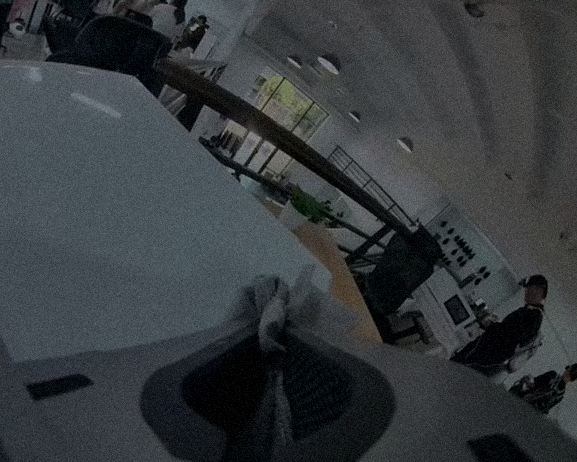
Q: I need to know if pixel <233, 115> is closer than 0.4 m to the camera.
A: nope
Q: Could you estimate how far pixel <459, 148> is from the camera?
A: 4.39 m
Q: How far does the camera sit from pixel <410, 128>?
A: 5.47 m
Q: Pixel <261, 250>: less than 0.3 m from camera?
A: yep
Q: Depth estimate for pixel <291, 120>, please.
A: 6.55 m
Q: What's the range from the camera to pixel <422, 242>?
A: 1.38 m
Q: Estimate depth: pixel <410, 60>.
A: 3.14 m
